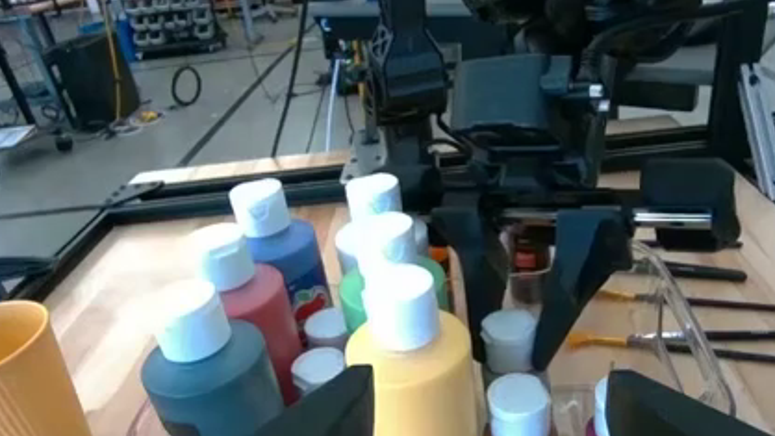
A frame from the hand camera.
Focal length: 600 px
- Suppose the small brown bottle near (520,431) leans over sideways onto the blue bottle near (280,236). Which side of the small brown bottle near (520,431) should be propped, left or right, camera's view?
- Left.
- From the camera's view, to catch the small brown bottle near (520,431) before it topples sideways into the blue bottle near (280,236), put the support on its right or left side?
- Left.
